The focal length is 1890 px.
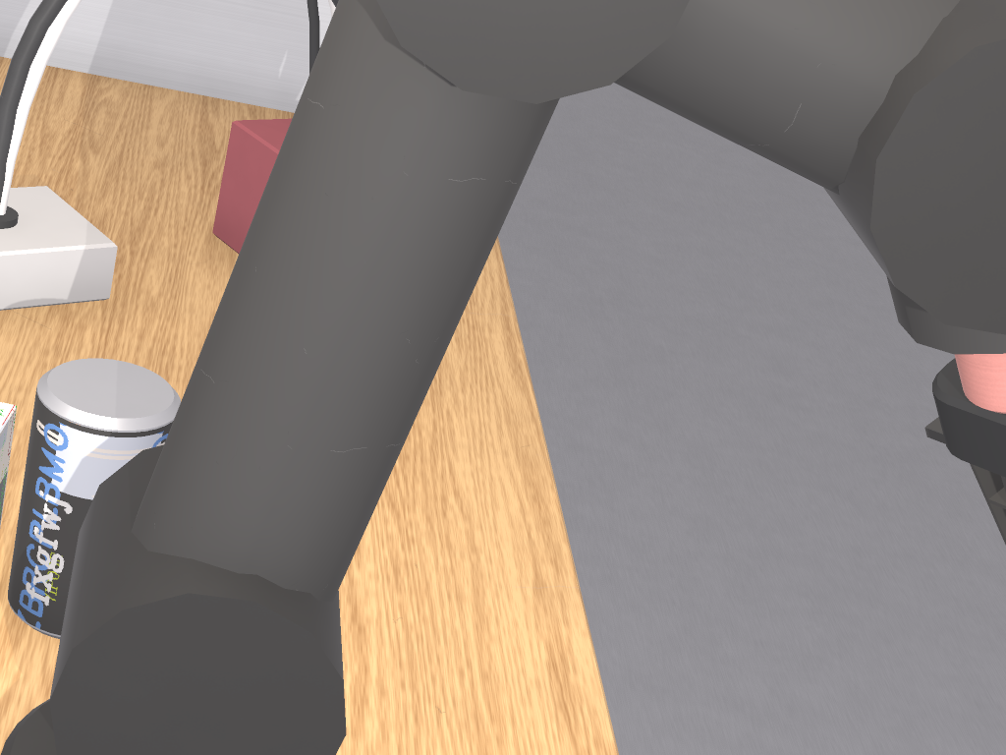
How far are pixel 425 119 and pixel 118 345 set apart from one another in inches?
23.98

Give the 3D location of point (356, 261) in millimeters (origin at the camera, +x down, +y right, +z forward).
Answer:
(-39, -50, 638)

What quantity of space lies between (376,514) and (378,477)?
0.377 metres

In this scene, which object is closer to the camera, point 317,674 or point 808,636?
point 317,674

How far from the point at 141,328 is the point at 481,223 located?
23.93 inches

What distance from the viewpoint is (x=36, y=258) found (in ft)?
3.888

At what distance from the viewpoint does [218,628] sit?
67.6cm

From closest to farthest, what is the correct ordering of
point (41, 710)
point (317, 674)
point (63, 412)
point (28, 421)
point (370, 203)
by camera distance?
point (370, 203), point (317, 674), point (41, 710), point (63, 412), point (28, 421)

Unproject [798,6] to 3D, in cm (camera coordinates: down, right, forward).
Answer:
(-12.0, 9.6, 61.4)

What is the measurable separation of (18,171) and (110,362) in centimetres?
55.3

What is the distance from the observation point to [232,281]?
672mm

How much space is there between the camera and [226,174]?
135.2 cm

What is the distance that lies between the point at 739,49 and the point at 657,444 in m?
2.514

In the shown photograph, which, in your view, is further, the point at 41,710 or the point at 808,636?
the point at 808,636

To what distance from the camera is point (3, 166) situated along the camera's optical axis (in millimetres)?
1195

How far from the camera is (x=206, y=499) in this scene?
680 mm

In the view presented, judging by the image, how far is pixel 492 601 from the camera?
1.015 m

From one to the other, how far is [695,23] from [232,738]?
309mm

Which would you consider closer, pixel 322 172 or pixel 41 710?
pixel 322 172

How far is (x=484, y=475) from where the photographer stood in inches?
44.93

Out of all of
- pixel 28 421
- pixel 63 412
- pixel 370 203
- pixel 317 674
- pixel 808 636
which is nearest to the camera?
pixel 370 203

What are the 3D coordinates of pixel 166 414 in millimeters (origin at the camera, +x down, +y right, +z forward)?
(17, -154, 864)

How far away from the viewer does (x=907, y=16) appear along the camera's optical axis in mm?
627
